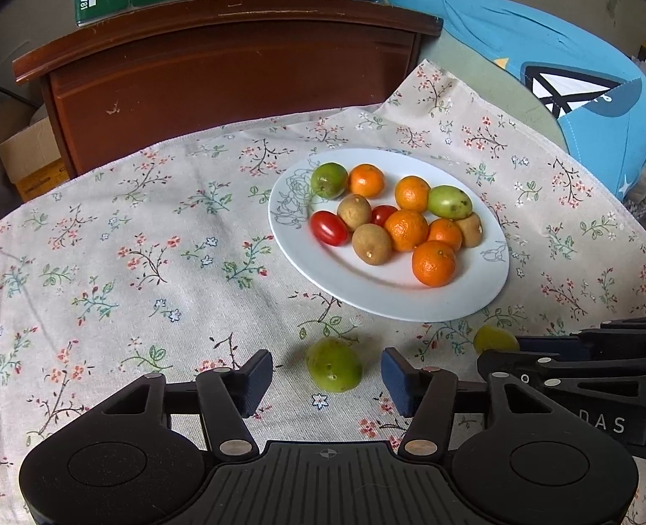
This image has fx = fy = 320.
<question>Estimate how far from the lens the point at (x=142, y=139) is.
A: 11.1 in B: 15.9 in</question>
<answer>A</answer>
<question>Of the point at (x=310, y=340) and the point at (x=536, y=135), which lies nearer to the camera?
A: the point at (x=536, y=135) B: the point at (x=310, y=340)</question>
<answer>B</answer>
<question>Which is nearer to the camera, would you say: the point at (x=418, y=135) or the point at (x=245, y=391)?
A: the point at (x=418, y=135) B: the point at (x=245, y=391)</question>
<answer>B</answer>
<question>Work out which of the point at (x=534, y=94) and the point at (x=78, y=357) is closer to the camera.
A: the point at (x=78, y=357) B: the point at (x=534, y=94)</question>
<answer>A</answer>
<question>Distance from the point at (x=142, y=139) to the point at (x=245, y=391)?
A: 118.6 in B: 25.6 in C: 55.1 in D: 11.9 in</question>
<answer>D</answer>
